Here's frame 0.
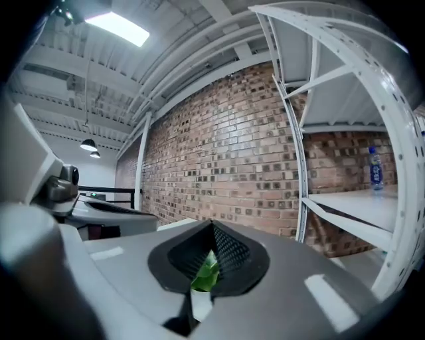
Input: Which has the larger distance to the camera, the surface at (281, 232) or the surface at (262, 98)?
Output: the surface at (262, 98)
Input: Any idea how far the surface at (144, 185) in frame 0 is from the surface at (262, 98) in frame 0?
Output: 209.8 cm
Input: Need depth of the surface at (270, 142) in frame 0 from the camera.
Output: 62.4 cm
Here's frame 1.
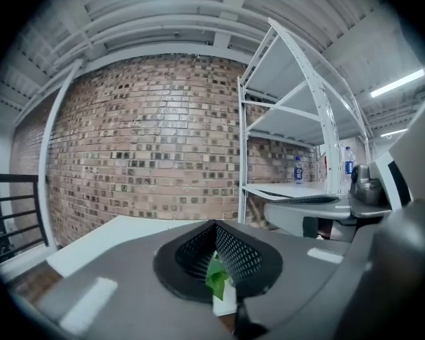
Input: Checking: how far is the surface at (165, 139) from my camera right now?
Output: 70.1 cm
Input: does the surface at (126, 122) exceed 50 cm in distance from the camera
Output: yes
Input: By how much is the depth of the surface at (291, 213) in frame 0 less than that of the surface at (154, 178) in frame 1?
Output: 18.2 cm
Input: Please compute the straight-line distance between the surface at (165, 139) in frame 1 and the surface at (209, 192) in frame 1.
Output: 48.6 cm
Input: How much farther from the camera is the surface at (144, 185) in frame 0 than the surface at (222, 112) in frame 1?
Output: 84.1 cm
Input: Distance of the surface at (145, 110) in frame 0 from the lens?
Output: 185.8 cm
